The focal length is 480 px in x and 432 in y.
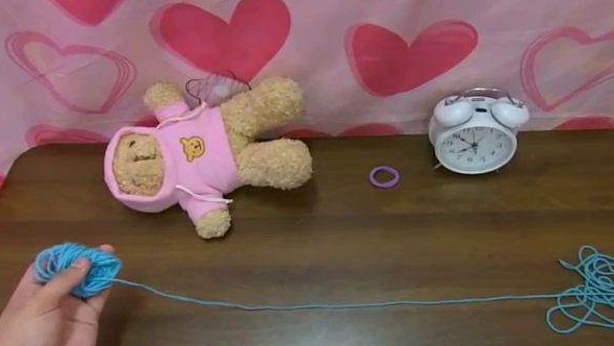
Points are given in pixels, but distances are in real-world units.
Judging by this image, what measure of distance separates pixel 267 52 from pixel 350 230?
275 mm

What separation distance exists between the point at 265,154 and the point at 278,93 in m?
0.084

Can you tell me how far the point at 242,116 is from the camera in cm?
62.3

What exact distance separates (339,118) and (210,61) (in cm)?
19.3

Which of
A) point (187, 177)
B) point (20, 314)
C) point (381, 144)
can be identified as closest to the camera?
point (20, 314)

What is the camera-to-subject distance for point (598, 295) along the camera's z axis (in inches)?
21.52

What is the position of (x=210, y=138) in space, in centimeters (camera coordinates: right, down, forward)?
(-12.4, -5.0, 62.9)

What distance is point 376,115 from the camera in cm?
66.5

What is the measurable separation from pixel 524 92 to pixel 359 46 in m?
0.246

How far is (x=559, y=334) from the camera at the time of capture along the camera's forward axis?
522 mm

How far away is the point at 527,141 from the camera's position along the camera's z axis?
71.1 centimetres

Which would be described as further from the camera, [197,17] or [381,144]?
[381,144]

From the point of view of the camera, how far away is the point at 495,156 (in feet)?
2.076

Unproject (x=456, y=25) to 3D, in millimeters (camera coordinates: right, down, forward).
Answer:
(166, -182, 525)

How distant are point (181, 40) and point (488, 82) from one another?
0.384 meters

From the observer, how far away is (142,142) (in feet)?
2.008

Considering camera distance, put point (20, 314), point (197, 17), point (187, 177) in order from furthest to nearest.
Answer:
point (187, 177) > point (197, 17) > point (20, 314)

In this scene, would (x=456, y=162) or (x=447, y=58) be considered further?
(x=456, y=162)

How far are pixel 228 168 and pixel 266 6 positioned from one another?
0.731 feet

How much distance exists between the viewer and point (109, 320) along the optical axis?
586mm

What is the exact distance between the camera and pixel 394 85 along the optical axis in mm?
607

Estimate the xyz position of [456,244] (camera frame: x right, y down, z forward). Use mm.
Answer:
(190, 100, 605)

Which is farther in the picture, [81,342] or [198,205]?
[198,205]
